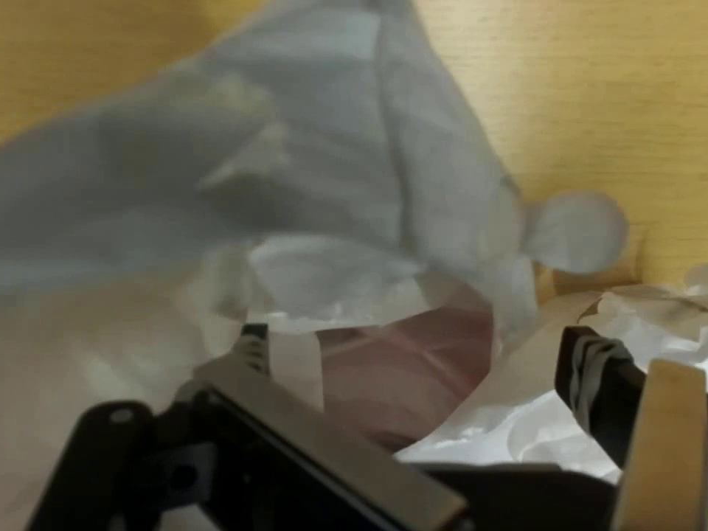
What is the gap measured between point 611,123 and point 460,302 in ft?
0.357

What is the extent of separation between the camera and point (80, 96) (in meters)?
0.203

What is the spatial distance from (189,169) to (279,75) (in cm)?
5.4

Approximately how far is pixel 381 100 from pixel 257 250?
0.279 feet

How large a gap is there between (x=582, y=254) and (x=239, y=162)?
179 millimetres

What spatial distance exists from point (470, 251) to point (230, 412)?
18.9cm

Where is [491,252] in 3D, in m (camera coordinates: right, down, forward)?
(0.068, -0.006, 0.274)

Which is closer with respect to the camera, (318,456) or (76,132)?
(318,456)

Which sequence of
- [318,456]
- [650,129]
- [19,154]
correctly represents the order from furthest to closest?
[650,129]
[19,154]
[318,456]

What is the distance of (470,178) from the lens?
0.256 metres

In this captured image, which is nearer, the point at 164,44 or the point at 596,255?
the point at 164,44

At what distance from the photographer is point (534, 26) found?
9.11 inches

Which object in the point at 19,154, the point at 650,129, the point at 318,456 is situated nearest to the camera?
the point at 318,456

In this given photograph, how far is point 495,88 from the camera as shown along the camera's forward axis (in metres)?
0.240

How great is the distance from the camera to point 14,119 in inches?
7.95

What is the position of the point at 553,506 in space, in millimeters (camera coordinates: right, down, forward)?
(29, 36, 83)

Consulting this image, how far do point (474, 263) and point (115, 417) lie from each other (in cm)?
20.5

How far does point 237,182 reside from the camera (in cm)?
23.2

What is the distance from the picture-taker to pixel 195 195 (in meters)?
0.228

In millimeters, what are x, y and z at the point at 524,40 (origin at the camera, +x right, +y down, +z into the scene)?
(71, -94, 233)

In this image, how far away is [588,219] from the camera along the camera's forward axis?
28.1 cm

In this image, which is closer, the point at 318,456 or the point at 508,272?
the point at 318,456

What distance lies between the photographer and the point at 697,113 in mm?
269
